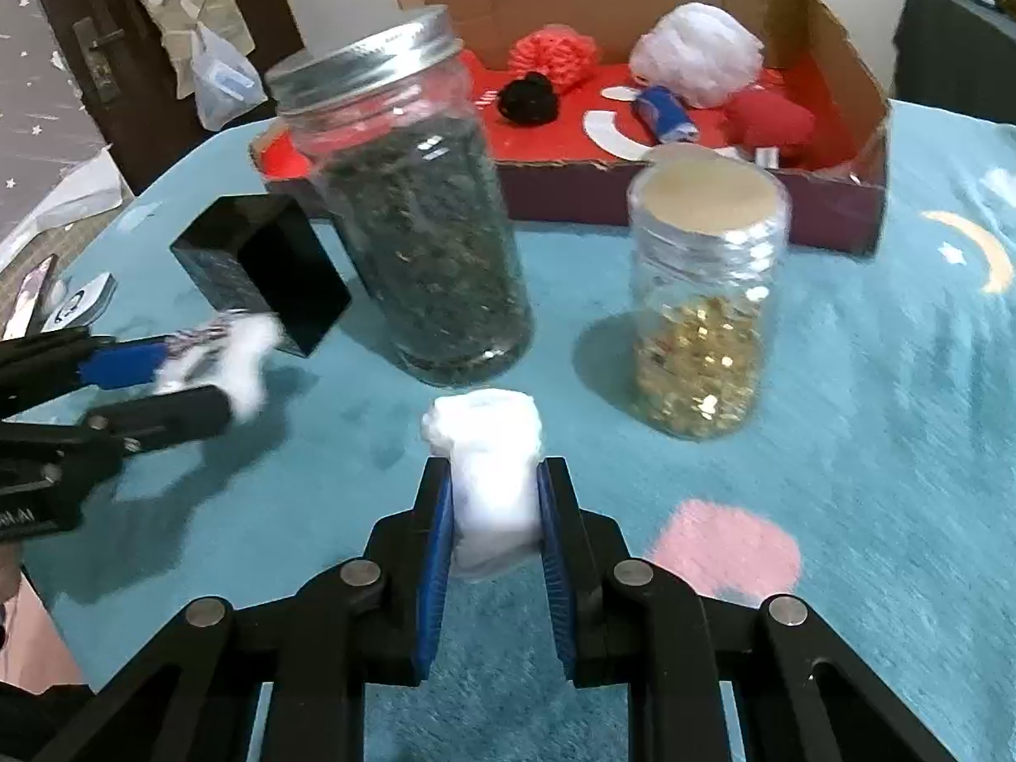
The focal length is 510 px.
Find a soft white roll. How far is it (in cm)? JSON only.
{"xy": [488, 470], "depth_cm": 11.1}
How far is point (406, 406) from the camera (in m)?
0.19
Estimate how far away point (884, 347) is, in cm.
15.2
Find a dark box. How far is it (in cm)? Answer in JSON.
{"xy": [264, 272], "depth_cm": 20.0}
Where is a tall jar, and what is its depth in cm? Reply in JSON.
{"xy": [421, 213], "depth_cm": 14.3}
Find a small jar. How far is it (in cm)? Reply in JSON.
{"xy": [702, 305], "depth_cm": 11.7}
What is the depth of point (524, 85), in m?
0.31
